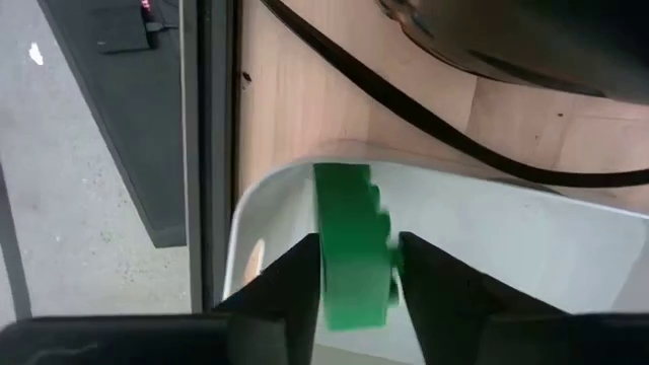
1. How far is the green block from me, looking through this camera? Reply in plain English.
That's 0.086 meters.
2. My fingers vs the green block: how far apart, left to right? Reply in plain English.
0.003 meters left or so.
